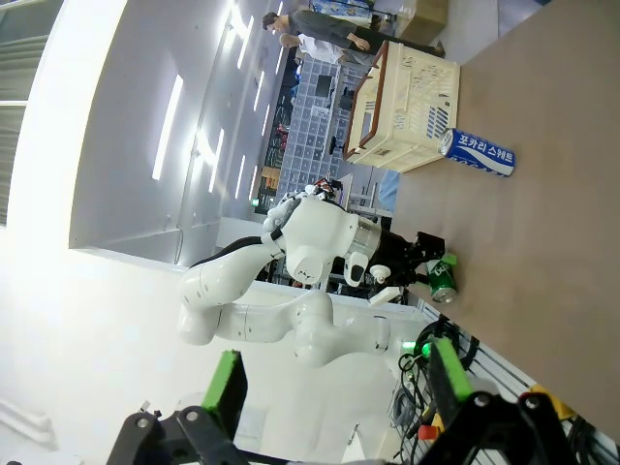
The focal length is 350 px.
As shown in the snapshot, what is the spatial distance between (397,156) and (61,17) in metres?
2.386

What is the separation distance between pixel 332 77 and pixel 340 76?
5.81 inches

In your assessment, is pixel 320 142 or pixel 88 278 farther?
pixel 320 142

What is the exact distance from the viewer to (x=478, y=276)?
1.869 ft

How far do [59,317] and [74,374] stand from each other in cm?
41.4

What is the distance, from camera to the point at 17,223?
1.705 m

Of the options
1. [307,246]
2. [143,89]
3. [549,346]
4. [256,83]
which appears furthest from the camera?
[256,83]

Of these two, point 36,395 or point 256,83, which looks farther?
point 256,83

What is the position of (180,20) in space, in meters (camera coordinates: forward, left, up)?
(2.572, 1.202, 1.977)

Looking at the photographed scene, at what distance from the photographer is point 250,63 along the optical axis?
4.979 meters

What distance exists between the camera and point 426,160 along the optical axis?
87.8cm

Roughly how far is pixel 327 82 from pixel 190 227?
3508mm

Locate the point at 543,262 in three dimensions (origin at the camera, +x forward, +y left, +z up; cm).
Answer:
(39.9, -30.6, -2.8)

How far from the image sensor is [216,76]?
3868 mm

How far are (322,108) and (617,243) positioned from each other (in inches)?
236.58

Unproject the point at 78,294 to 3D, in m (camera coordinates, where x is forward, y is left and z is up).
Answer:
(1.804, 1.443, -0.333)

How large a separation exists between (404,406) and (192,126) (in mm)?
3595

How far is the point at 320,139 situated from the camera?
590.2cm

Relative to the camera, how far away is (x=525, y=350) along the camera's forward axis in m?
0.401

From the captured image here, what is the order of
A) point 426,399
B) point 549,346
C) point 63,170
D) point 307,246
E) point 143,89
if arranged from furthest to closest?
point 143,89 → point 63,170 → point 426,399 → point 307,246 → point 549,346

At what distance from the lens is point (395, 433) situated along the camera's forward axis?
111.1 cm

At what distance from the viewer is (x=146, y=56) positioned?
87.49 inches

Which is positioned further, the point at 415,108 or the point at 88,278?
the point at 88,278
